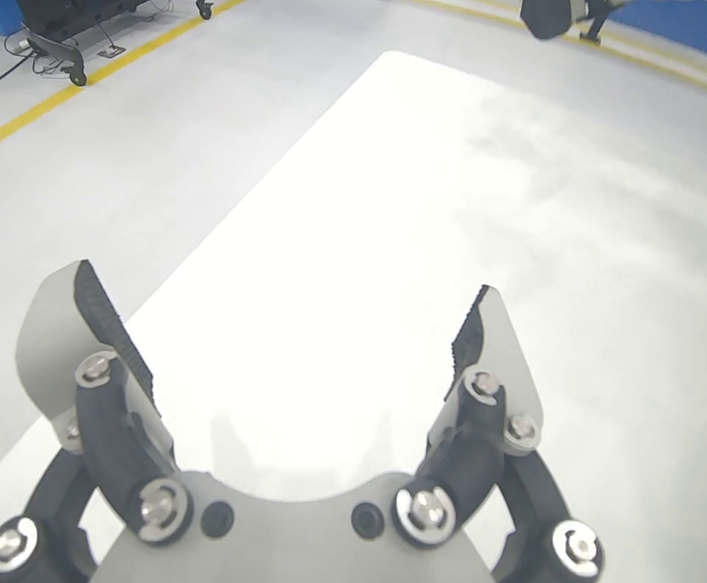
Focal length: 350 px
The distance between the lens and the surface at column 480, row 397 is 3.5 in.
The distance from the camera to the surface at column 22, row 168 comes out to 43.7 in.
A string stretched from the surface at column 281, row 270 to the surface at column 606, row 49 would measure 122.0 in.
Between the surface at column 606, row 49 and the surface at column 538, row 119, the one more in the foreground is the surface at column 538, row 119.
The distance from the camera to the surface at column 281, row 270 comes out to 12.6 in.
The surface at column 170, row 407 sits 9.4 in from the camera.
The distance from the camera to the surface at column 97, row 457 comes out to 2.5 in.
